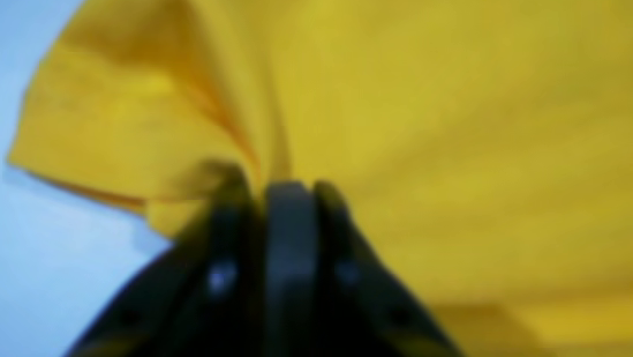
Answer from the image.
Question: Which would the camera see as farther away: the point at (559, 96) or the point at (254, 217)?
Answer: The point at (559, 96) is farther.

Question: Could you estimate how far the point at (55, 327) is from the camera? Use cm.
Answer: It's 12.0cm away.

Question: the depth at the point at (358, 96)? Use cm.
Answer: Close to 12.8cm.

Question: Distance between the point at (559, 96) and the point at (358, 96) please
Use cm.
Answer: ~4.1cm

